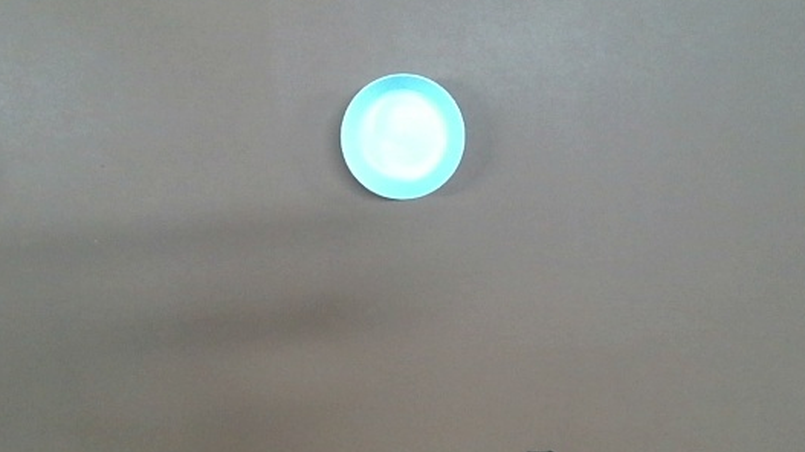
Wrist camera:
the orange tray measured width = No orange tray visible
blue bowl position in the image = (400, 136)
